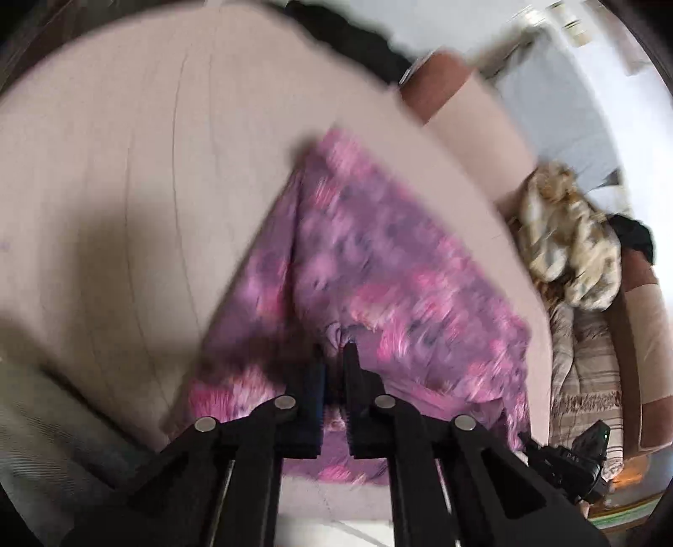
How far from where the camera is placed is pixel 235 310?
5.25 inches

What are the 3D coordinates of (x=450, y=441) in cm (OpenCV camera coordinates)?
(3.5, 4.8, 6.1)

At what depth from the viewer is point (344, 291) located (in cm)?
16.8

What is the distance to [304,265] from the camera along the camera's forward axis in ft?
0.527

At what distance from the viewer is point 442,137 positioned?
0.537 m

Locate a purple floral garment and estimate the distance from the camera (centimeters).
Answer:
[379, 269], 19.2 centimeters

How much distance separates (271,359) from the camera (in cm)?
13.2

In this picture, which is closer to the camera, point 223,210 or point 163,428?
point 163,428

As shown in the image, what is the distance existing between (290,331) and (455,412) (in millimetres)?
146

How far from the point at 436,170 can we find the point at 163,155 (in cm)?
42.2

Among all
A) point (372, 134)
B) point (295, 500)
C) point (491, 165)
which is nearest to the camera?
point (295, 500)

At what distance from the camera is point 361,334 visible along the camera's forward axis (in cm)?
15.8

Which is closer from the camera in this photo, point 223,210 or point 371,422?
point 371,422

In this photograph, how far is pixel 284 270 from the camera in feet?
0.515

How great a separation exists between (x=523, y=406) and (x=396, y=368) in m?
0.268

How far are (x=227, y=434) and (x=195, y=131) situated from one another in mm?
203

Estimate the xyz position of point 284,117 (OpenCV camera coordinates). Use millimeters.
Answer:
(-49, -162, 218)

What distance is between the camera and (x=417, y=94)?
1.604 ft
